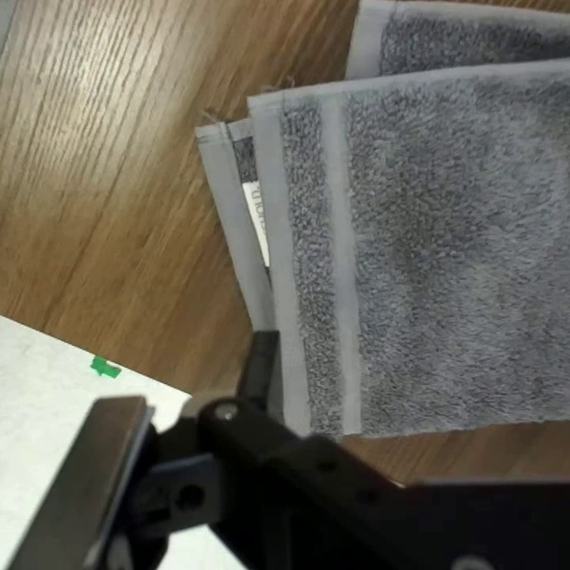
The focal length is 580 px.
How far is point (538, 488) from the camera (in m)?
0.095
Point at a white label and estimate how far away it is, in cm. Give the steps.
Pixel: (252, 188)
Edges: (250, 182), (266, 266)
Span in pixels = √((266 − 250)² + (266 − 182)²) = 86 px
Physical span ≈ 4.0 cm
Depth = focal length × physical span ÷ span in pixels = 580 × 4.0 ÷ 86 = 27.0 cm
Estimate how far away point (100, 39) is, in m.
0.238
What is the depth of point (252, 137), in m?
0.250
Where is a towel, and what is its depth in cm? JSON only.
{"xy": [463, 180], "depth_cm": 24.2}
